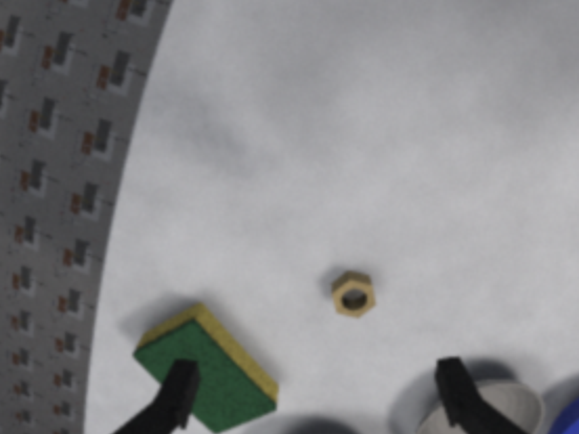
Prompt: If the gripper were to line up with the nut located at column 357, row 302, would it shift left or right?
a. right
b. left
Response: a

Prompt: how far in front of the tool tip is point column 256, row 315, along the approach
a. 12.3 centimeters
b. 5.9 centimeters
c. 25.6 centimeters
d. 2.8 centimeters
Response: a

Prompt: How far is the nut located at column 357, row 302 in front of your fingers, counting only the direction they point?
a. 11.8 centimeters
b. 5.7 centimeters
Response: a

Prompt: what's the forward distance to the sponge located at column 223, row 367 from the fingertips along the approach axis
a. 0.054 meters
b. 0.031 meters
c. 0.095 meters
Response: c

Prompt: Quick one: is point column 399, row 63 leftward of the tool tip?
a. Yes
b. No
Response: b

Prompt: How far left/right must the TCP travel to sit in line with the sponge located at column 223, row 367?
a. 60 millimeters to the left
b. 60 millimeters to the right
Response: a

